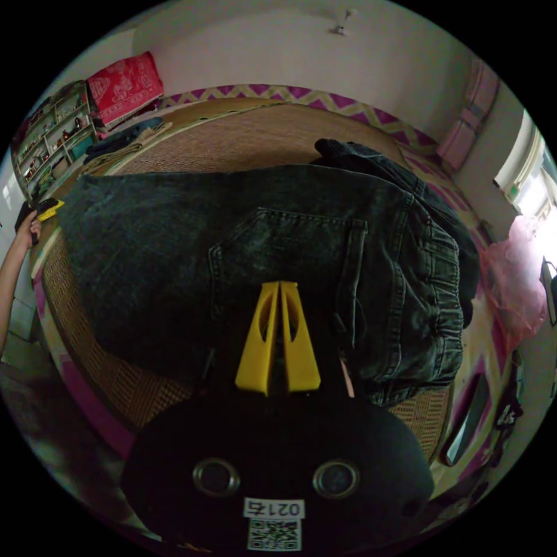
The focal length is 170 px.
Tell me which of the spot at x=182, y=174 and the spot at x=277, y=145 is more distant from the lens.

The spot at x=277, y=145.

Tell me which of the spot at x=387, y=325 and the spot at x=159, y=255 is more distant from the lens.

The spot at x=159, y=255.

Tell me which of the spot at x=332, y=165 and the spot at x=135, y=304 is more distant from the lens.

The spot at x=332, y=165.

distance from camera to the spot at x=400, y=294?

182 mm.

